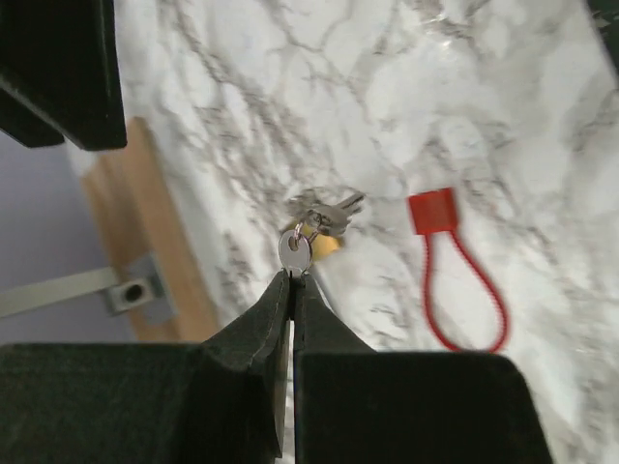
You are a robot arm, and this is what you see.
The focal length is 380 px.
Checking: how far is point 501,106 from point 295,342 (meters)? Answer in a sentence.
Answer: In the real scene, point 501,106 and point 295,342 are separated by 0.249 meters, point to point.
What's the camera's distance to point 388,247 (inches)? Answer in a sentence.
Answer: Point 388,247 lies at roughly 13.1 inches from the camera.
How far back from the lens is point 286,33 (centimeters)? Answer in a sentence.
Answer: Seen from the camera, point 286,33 lies at a depth of 35.2 centimeters.
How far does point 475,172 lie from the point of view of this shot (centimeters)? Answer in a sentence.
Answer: In this image, the depth of point 475,172 is roughly 27.9 centimeters.
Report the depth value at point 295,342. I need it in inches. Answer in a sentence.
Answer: Point 295,342 is at a depth of 3.3 inches.
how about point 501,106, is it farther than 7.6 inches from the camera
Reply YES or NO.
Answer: YES.
